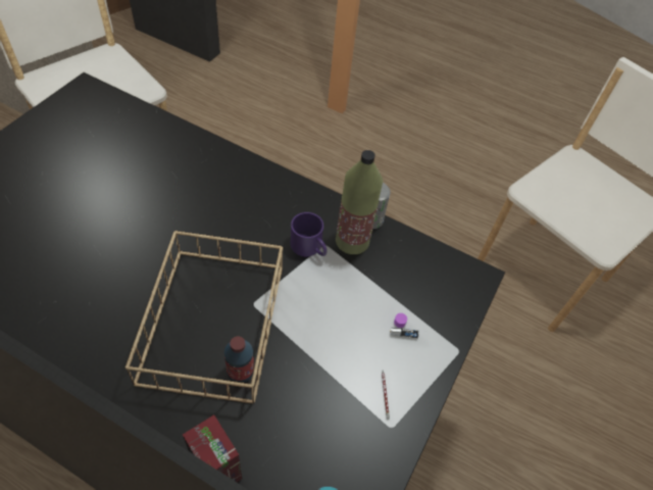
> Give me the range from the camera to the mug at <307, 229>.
1.51 metres
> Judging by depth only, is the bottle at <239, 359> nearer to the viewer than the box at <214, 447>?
no
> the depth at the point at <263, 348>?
1.31 metres
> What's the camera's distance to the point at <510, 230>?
2.56 metres
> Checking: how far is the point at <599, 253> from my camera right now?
1.93 metres
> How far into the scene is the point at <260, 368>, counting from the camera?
1.28 metres
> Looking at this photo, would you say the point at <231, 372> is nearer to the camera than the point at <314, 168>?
yes
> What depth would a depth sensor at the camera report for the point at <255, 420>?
1.22 metres
